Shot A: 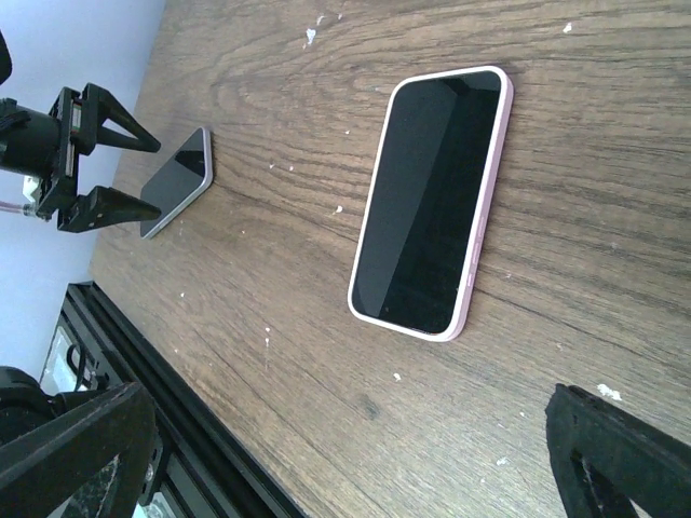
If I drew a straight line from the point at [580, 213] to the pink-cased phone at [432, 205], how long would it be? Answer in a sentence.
Taking depth into account, the point at [580, 213] and the pink-cased phone at [432, 205] are 7.3 centimetres apart.
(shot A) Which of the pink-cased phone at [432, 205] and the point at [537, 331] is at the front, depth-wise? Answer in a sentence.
The pink-cased phone at [432, 205] and the point at [537, 331] differ in depth, and the closer of them is the point at [537, 331].
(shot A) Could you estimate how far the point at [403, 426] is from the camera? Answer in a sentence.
The camera sees the point at [403, 426] at a depth of 23.8 centimetres.
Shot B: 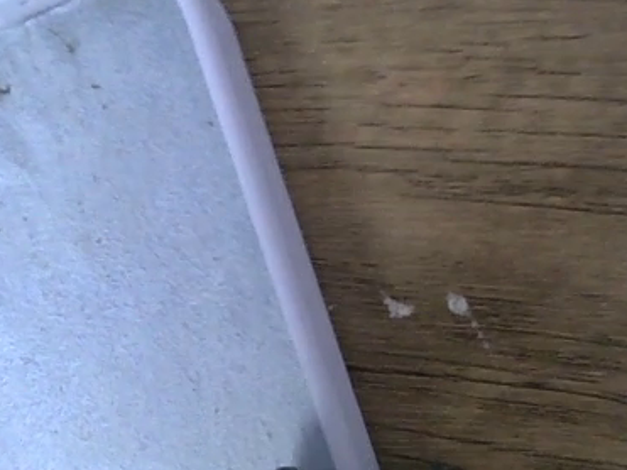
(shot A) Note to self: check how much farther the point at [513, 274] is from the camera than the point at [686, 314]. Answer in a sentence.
From the camera, the point at [513, 274] is more distant than the point at [686, 314] by 4.6 centimetres.
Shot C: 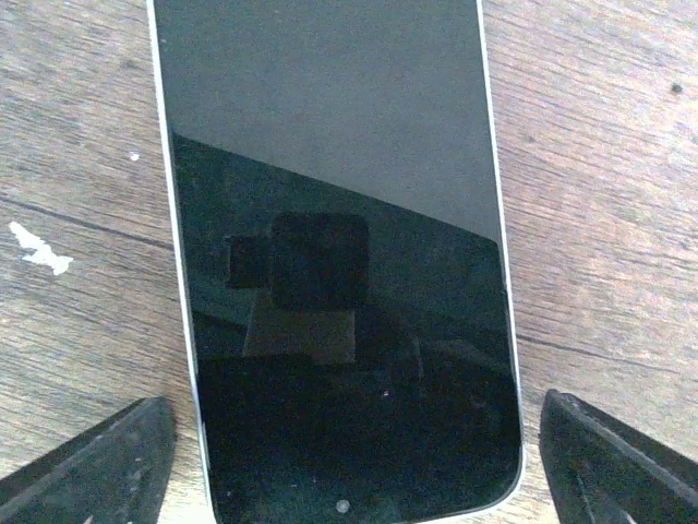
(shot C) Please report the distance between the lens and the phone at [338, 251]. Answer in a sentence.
The distance from the camera to the phone at [338, 251] is 9.1 centimetres.
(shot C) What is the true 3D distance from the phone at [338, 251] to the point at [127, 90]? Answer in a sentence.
Going straight from the phone at [338, 251] to the point at [127, 90] covers 5.9 centimetres.
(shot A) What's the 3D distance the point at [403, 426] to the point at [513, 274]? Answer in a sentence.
From the point at [403, 426] to the point at [513, 274] it is 10.5 centimetres.
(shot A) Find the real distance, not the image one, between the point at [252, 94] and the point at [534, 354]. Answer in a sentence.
Measured in 3D, the distance from the point at [252, 94] to the point at [534, 354] is 33.2 centimetres.
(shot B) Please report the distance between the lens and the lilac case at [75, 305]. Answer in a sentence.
The distance from the camera to the lilac case at [75, 305] is 10.6 centimetres.
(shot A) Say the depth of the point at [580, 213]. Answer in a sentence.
From where the picture was taken, the point at [580, 213] is about 19.5 centimetres away.
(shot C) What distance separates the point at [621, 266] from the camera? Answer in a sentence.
In camera coordinates, the point at [621, 266] has a depth of 10.7 centimetres.
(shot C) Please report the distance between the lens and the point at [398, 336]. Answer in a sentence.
From the lens, the point at [398, 336] is about 9.3 centimetres away.
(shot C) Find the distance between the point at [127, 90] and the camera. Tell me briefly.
The depth of the point at [127, 90] is 9.4 centimetres.
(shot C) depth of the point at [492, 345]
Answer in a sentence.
Along the camera's viewing axis, the point at [492, 345] is 9.5 centimetres out.
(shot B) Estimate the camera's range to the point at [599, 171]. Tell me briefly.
The point at [599, 171] is at a depth of 8.5 centimetres.
